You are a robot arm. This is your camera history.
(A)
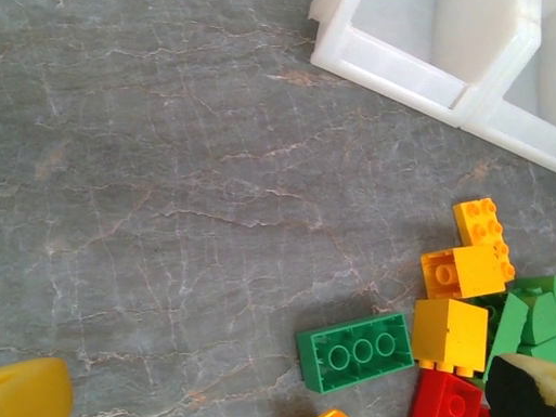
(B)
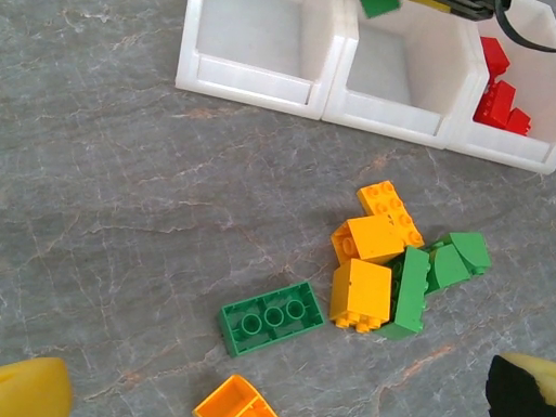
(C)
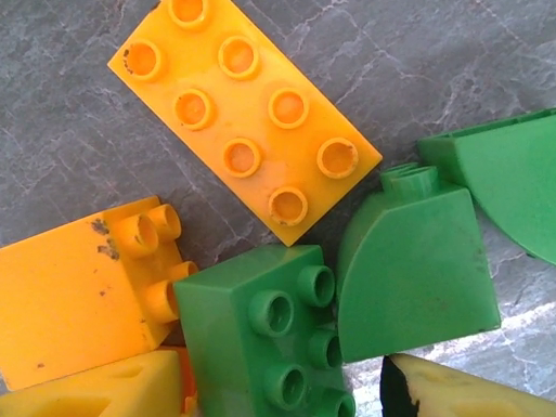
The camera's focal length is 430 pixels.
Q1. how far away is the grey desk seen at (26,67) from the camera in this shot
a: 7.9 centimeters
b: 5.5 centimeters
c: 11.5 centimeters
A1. c

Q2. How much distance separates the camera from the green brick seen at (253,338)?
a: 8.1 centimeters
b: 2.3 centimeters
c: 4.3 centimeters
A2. a

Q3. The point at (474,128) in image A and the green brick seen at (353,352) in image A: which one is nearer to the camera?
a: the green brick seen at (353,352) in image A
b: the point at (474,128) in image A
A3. a

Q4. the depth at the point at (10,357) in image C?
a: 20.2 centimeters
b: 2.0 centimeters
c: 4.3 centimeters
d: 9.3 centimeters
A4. d

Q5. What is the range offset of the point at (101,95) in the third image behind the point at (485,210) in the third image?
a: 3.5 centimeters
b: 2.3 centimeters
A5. a

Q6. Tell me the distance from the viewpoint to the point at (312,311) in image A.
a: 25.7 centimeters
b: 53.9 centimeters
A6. a

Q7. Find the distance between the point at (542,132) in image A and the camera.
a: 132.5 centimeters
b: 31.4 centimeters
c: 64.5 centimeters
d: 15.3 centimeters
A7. b

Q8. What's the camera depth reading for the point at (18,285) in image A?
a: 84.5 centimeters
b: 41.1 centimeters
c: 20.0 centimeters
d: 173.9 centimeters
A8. c

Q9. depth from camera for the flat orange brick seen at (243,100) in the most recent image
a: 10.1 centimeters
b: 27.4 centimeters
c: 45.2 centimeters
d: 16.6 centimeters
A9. a

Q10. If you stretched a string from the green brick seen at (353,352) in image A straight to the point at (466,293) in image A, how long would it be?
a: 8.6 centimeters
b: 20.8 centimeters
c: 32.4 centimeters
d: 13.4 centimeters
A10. a

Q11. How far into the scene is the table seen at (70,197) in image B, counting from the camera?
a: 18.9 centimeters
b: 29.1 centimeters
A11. b

